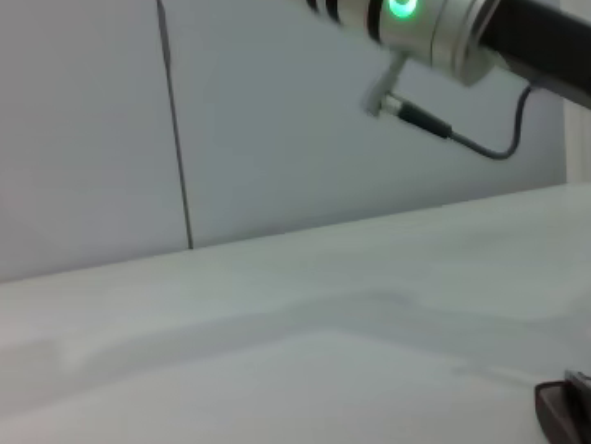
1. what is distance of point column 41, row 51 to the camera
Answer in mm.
763 millimetres
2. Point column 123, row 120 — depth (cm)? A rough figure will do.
80 centimetres
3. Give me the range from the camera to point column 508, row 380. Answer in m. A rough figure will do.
0.52 metres
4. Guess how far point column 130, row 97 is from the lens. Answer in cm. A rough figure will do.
79 centimetres
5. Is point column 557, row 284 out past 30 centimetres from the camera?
yes
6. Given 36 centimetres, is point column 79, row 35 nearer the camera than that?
no
